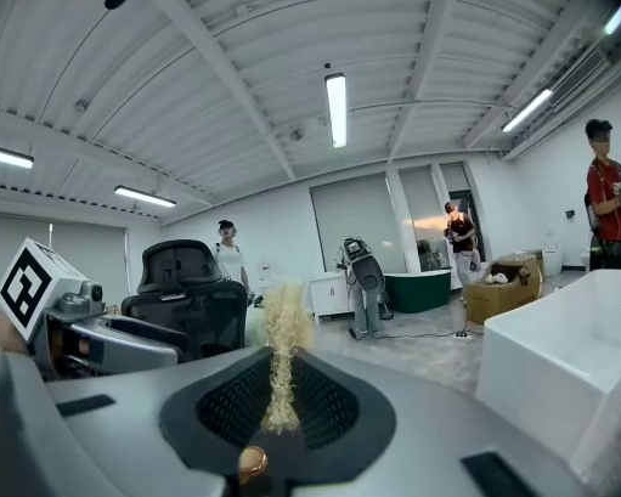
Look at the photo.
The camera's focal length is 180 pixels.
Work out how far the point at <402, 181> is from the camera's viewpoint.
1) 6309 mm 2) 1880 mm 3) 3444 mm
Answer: 3
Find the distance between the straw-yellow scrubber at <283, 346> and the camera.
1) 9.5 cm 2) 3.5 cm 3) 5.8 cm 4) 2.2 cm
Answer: 1
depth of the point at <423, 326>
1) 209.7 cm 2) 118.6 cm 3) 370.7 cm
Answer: 1
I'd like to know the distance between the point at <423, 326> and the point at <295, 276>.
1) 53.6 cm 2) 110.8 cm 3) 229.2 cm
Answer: 3
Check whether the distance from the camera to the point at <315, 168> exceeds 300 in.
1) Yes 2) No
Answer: 2
